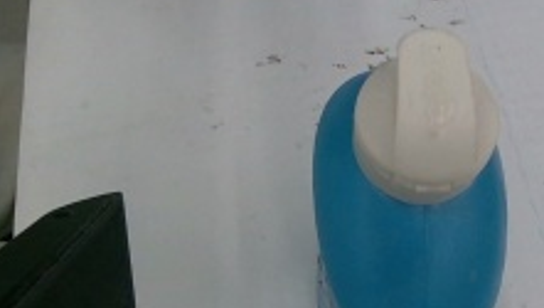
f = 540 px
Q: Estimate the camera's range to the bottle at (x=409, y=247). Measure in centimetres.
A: Its depth is about 13 cm.
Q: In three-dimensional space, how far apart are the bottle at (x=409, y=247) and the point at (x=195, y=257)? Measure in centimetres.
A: I'd say 19 cm.
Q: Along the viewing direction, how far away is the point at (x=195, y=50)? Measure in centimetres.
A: Roughly 36 cm from the viewpoint.
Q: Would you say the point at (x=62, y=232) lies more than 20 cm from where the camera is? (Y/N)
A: N.
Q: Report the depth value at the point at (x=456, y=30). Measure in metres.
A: 0.35 m.
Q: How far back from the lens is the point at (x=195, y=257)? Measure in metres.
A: Estimated at 0.30 m.
